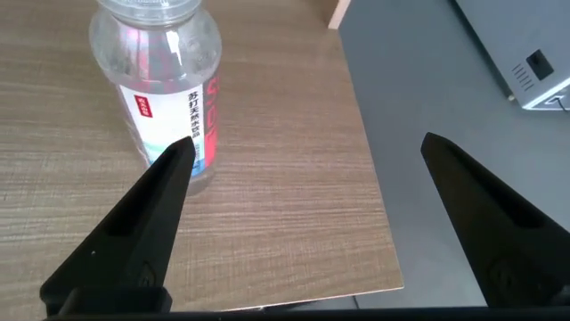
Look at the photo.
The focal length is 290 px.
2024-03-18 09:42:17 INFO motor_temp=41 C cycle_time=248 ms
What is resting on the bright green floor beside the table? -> The floor is grey, not green; a pale box-like device is there.
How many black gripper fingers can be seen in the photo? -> There are two black gripper fingers.
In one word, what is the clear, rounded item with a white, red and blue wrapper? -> Bottle
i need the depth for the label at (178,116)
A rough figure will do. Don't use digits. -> Fourteen centimetres
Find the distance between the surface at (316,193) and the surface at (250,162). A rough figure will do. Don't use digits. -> Seven centimetres
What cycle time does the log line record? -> 248 ms
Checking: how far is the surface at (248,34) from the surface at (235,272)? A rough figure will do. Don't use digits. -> Twenty-eight centimetres
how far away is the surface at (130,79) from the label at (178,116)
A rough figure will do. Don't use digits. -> Three centimetres
